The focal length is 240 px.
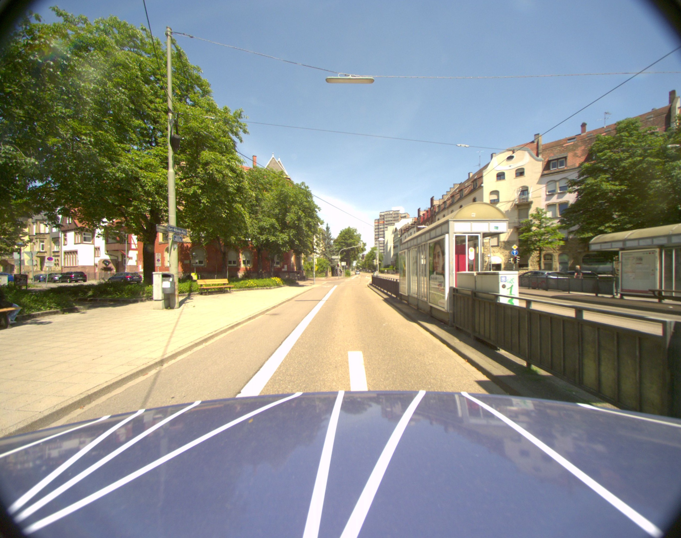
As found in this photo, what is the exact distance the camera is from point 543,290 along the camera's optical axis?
14.7 m

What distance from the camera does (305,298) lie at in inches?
580

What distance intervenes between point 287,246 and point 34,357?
1685 centimetres

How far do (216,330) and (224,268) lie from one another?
27.6 metres

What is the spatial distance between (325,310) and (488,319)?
6.59 meters

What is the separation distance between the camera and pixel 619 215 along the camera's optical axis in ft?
60.0

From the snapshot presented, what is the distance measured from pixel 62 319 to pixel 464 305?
1107 cm

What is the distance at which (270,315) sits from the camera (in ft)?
30.4

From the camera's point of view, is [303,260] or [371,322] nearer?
[371,322]

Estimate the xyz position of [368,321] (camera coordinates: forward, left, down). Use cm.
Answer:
(763, -85, 159)

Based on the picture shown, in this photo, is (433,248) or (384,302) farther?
(384,302)

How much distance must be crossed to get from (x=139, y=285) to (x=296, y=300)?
872cm

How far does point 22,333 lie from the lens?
5.61 metres

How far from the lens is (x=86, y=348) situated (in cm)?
483

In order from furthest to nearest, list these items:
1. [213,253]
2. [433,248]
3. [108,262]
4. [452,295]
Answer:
[108,262] > [213,253] > [433,248] > [452,295]

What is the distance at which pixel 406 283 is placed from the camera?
9501 millimetres

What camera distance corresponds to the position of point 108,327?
253 inches

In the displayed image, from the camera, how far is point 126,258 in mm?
34795

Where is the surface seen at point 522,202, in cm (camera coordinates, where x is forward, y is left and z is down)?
(3537, -2677, -1026)

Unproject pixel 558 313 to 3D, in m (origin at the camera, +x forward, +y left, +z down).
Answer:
(8.69, -7.86, 1.52)

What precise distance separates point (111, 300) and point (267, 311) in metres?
7.32

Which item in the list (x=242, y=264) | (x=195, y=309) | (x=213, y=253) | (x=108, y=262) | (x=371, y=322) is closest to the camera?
(x=371, y=322)

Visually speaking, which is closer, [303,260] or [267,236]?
[267,236]
